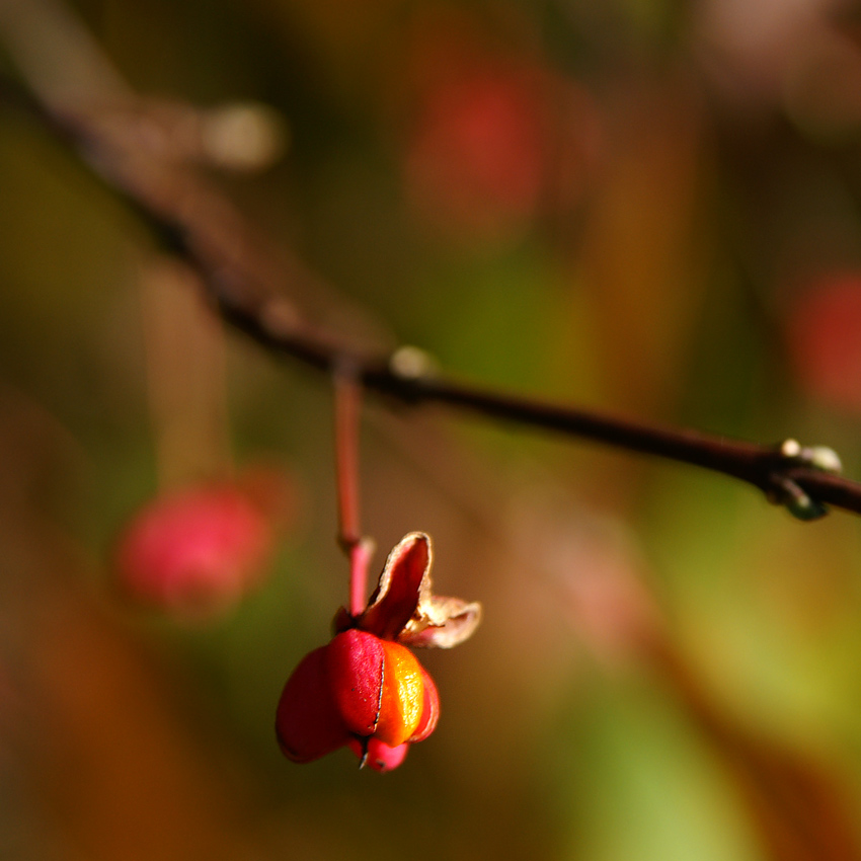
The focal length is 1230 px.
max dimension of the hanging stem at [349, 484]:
16 millimetres
